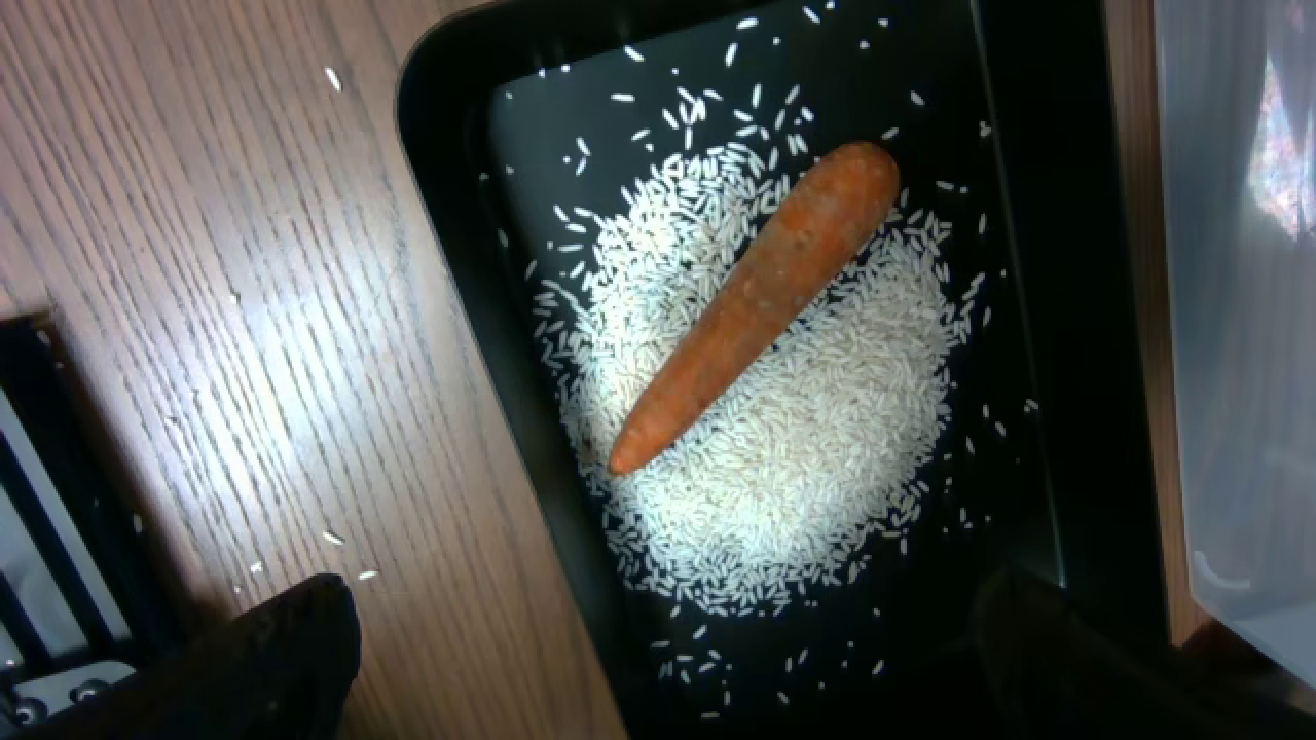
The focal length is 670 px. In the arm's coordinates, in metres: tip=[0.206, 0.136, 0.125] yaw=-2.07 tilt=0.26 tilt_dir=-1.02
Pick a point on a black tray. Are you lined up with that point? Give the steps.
Black tray: pixel (1002, 60)
Where the gripper would land: (607, 380)
Offset right in the picture ≈ 0.125 m
Offset up in the picture ≈ 0.103 m
Picture right, in the arm's axes = (cos(yaw), sin(yaw)) = (cos(-2.07), sin(-2.07)) = (-0.479, -0.878)
Picture up, in the arm's axes = (-sin(yaw), cos(yaw)) = (0.878, -0.479)
Move = offset right * picture right + offset up * picture up = 0.125 * (-0.479, -0.878) + 0.103 * (0.878, -0.479) = (0.031, -0.159) m
New position = tip + move = (0.206, 0.136) + (0.031, -0.159) = (0.237, -0.023) m
Distance to move = sqrt(0.031^2 + (-0.159)^2) = 0.162 m
Lined up (within 0.02 m)? 0.162 >= 0.02, so no
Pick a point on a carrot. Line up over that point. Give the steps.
Carrot: pixel (833, 208)
Where the gripper would land: (607, 380)
Offset right in the picture ≈ 0.064 m
Offset up in the picture ≈ 0.056 m
Picture right, in the arm's axes = (cos(yaw), sin(yaw)) = (cos(-2.07), sin(-2.07)) = (-0.479, -0.878)
Picture up, in the arm's axes = (-sin(yaw), cos(yaw)) = (0.878, -0.479)
Move = offset right * picture right + offset up * picture up = 0.064 * (-0.479, -0.878) + 0.056 * (0.878, -0.479) = (0.019, -0.083) m
New position = tip + move = (0.206, 0.136) + (0.019, -0.083) = (0.225, 0.053) m
Distance to move = sqrt(0.019^2 + (-0.083)^2) = 0.085 m
Lined up before moving (within 0.02 m)? 0.085 >= 0.02, so no
